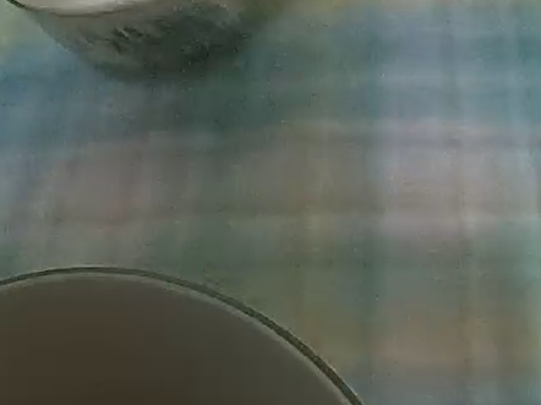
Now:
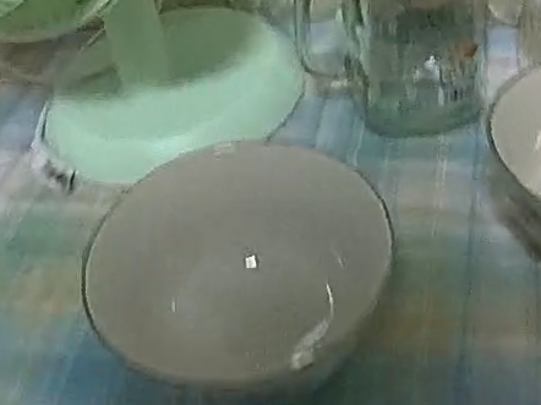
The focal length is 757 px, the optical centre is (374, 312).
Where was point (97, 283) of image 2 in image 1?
out of view
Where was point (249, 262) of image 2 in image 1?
out of view
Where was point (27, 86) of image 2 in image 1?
out of view
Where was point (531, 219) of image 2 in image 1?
out of view
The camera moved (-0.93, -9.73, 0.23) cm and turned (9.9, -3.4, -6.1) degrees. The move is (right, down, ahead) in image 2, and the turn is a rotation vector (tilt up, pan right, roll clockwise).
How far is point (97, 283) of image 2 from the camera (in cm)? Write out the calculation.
In image 1: out of view, so can't triangulate
Depth: about 29.1 cm
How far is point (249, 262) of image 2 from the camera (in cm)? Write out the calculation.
In image 1: out of view, so can't triangulate
Depth: about 34.3 cm
